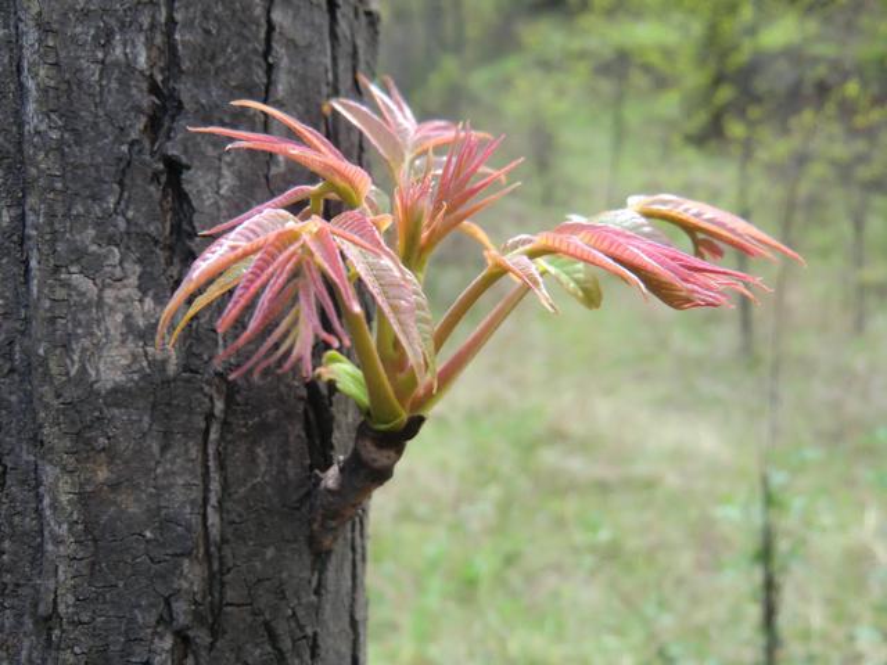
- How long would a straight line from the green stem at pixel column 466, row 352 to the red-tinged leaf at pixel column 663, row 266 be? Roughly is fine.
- It's about 6 cm.
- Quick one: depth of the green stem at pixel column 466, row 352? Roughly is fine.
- About 30 cm.
